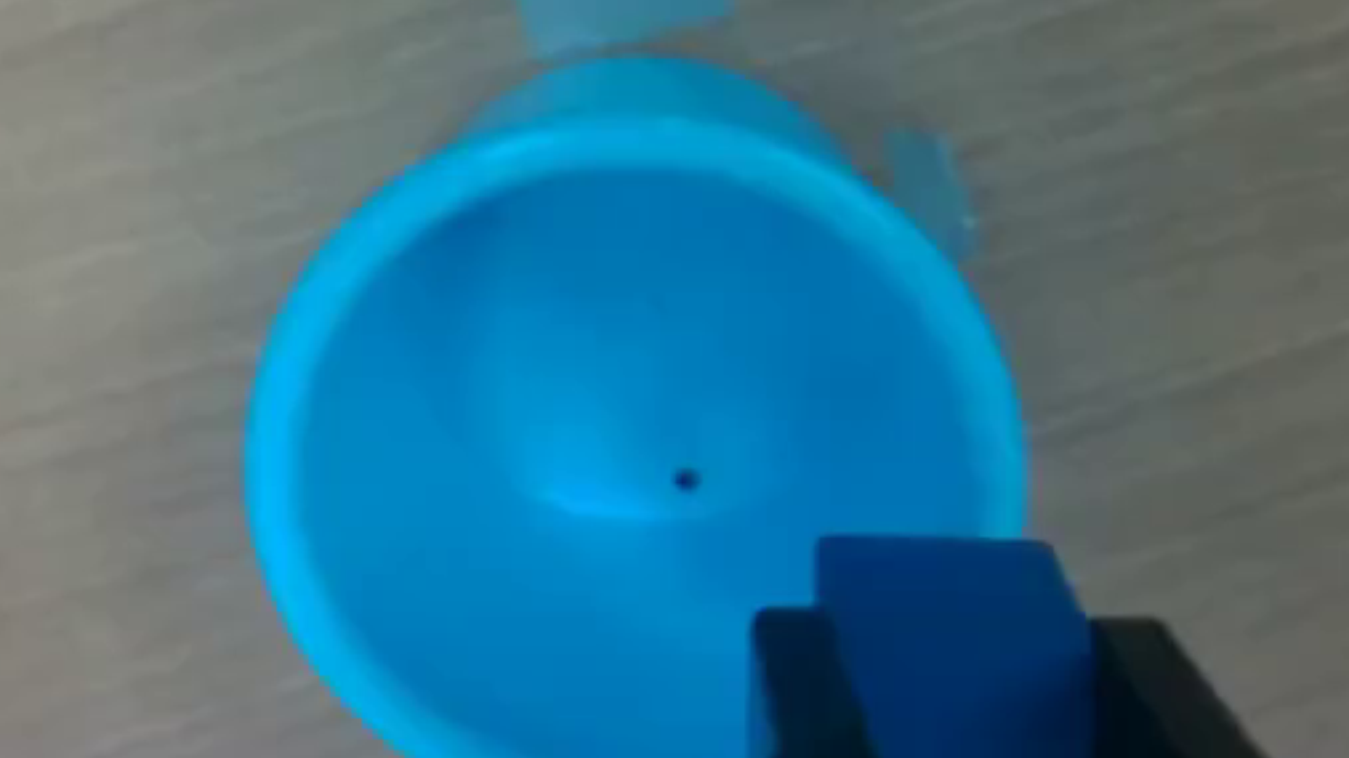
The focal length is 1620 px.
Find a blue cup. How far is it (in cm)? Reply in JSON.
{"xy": [629, 349], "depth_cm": 27.7}
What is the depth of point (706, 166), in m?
0.199
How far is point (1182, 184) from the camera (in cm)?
27.2
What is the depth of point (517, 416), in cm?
27.8
